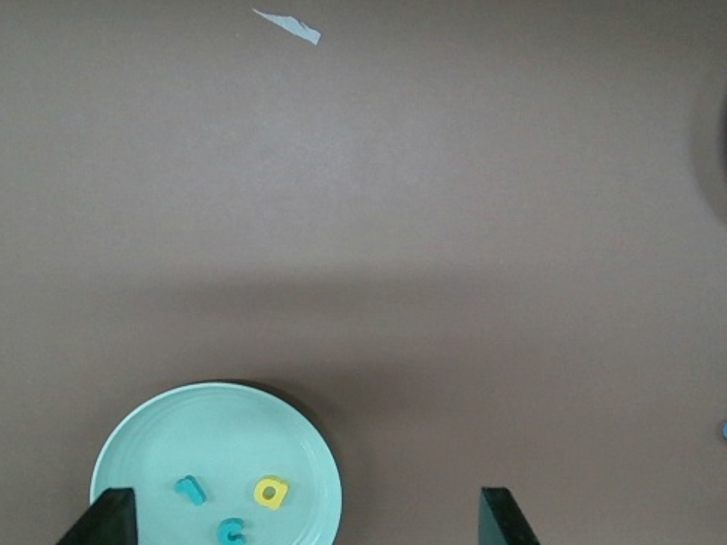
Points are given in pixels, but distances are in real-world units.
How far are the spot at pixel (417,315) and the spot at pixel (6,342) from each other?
About 330 mm.
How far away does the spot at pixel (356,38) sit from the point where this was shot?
451 mm from the camera.
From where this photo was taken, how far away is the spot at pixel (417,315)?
The spot at pixel (417,315) sits about 479 mm away.
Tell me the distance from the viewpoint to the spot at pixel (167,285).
Estimated at 458 mm.
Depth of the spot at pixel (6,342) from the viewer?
Somewhere near 451 mm.
